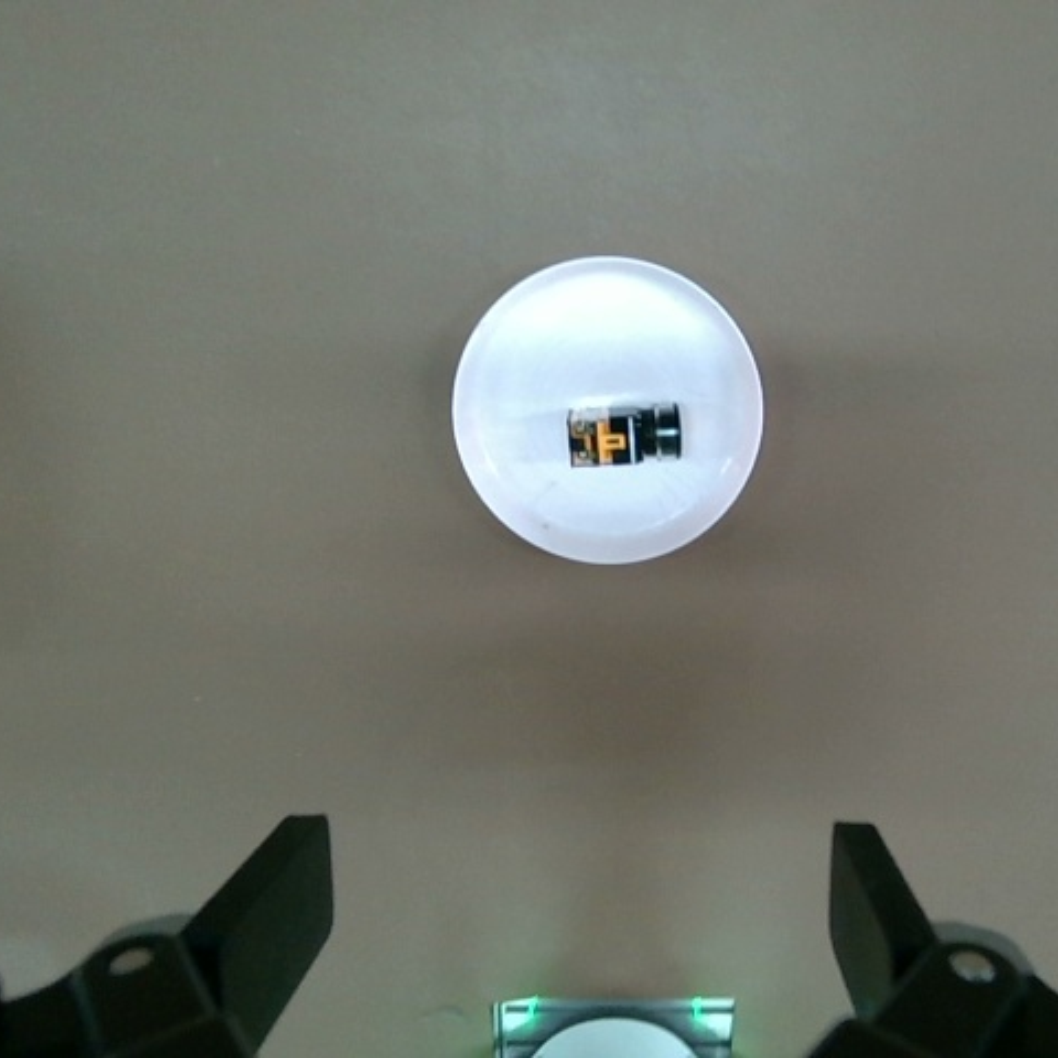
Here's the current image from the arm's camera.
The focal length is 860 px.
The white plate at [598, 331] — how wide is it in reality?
approximately 0.185 metres
